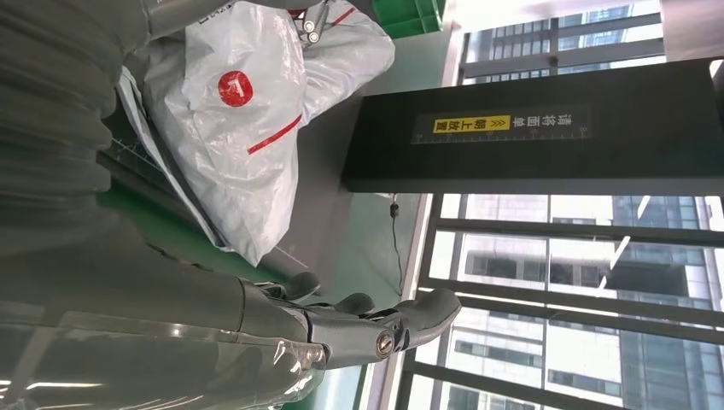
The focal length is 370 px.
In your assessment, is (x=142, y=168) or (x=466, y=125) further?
(x=466, y=125)

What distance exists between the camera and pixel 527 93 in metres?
0.424

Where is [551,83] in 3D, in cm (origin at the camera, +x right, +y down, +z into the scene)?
(21.8, -14.5, 41.8)

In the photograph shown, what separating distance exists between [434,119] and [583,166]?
0.176m

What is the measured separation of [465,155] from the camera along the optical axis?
422 mm

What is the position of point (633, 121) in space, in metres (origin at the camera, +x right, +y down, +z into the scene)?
(0.271, -0.088, 0.362)

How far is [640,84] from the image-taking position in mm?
375

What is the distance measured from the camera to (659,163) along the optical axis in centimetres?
33.6

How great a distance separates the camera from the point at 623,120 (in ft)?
1.203

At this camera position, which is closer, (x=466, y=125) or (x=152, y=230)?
(x=152, y=230)

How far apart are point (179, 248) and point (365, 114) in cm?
30.2

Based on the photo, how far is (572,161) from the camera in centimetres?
37.1

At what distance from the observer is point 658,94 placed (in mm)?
363

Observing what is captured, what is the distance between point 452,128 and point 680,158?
219 millimetres

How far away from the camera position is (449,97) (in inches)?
18.25

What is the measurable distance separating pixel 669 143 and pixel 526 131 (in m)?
0.126
